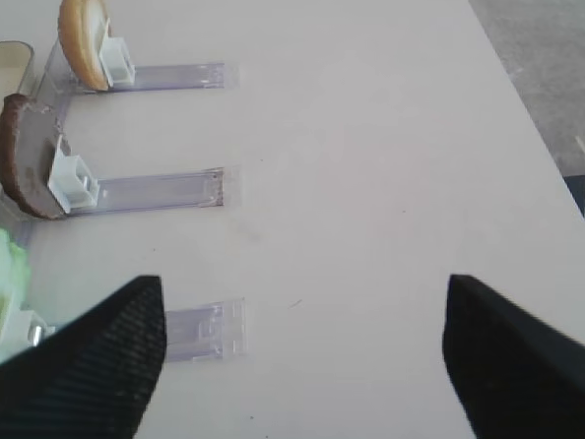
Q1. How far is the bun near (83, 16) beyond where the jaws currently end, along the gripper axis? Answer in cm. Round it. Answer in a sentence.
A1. The bun near (83, 16) lies ahead of the gripper tips, along the gripper axis, by 33 cm.

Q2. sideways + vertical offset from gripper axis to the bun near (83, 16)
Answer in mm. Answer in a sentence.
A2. To center the bun near (83, 16) on the tool axis, the gripper moves 182 mm left and 68 mm up.

